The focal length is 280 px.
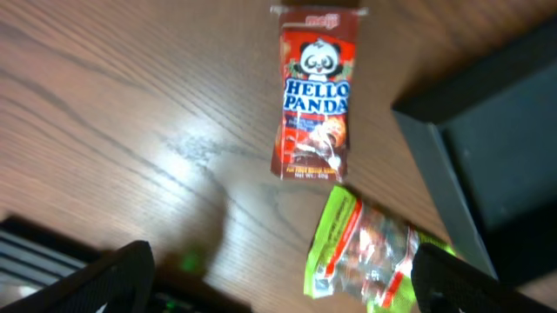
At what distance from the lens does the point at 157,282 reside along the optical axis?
1.121 ft

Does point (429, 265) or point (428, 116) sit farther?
point (428, 116)

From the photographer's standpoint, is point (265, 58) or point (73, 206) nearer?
point (265, 58)

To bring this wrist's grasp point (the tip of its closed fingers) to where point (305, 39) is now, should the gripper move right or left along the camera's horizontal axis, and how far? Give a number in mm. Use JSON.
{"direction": "right", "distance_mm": 21}

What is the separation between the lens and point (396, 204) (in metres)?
0.32

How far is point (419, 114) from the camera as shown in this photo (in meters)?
0.24

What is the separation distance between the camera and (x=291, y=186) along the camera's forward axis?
1.015ft

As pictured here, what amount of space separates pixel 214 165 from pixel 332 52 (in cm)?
16.3

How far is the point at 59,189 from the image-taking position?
30.1cm

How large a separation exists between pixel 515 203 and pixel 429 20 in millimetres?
234

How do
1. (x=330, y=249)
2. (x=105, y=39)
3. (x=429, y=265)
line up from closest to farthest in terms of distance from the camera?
1. (x=429, y=265)
2. (x=105, y=39)
3. (x=330, y=249)

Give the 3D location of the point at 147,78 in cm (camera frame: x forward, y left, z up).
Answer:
(26.8, 12.7, 7.5)

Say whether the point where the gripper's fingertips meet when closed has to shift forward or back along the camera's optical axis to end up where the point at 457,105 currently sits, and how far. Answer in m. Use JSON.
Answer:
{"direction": "forward", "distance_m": 0.125}

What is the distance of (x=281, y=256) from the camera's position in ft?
1.11

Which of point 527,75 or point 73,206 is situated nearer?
point 527,75

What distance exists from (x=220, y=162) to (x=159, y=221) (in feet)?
0.33

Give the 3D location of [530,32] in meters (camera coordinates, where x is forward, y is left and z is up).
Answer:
(0.267, -0.238, 0.119)

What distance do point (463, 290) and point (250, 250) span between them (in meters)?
0.29

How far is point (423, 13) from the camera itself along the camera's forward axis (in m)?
0.26

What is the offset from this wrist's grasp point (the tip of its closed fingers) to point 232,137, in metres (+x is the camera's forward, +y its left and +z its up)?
(0.195, 0.048, 0.053)

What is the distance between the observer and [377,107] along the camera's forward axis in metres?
0.29

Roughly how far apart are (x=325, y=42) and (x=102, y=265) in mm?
202

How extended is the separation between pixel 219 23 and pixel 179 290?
308 mm

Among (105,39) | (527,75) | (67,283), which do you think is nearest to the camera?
(67,283)

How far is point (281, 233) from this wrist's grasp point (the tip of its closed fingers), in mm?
239

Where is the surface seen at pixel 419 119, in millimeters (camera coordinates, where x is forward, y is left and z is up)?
(232, -115, 31)

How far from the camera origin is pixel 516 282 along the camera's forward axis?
268 mm
